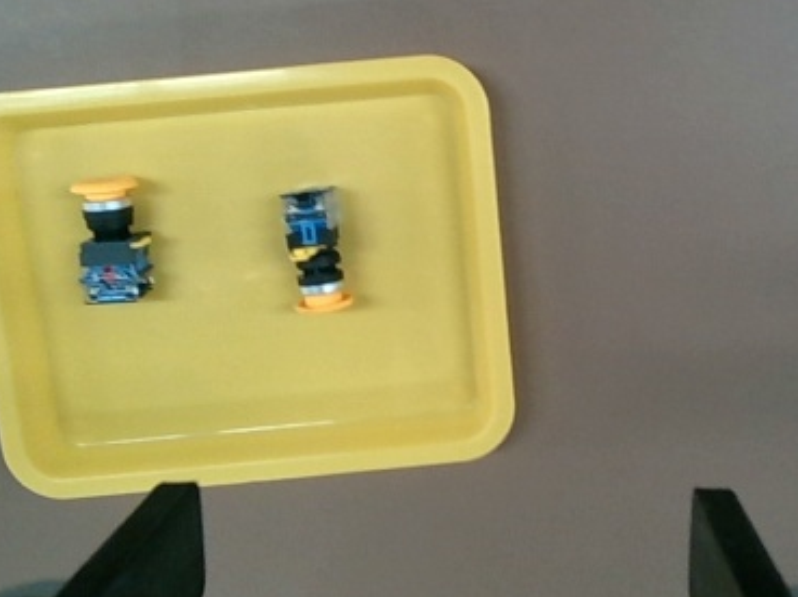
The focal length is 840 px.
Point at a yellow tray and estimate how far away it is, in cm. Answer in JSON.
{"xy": [206, 383], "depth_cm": 56.7}
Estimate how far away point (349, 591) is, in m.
0.589
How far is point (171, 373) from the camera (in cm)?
56.4
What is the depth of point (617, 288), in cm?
56.8
